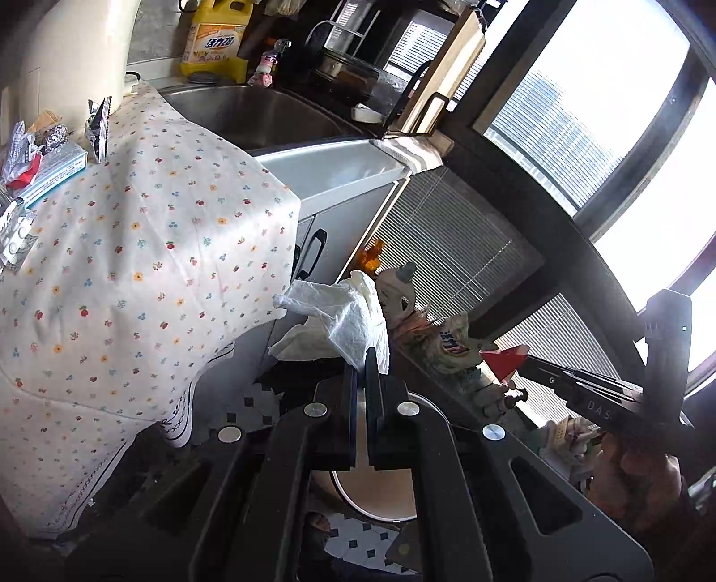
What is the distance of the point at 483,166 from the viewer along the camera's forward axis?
601 mm

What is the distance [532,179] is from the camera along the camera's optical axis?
1.803ft

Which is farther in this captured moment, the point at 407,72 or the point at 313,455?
the point at 407,72

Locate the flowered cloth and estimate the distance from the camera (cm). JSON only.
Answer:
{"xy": [134, 250], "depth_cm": 15.7}

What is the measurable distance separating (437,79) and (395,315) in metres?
0.694

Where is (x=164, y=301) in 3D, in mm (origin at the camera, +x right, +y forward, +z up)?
(-154, 181, -12)

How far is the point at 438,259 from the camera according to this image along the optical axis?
828mm

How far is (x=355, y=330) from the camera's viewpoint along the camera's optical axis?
0.431 ft

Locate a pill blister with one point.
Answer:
(15,235)

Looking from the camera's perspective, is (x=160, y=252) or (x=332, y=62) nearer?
(x=160, y=252)

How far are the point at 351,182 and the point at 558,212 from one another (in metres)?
0.554

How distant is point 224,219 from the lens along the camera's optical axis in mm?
216

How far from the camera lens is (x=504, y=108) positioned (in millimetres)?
507

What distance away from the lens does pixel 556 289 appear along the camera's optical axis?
2.084 feet

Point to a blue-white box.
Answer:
(53, 172)

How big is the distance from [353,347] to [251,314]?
0.240 m

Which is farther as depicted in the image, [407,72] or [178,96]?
[407,72]

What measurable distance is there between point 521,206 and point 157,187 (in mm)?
740

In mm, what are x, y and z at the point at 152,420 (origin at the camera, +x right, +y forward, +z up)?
(-240, 227, -156)

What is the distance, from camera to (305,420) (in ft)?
0.237

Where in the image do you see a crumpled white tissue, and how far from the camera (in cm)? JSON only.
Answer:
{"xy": [340, 322], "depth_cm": 13.1}
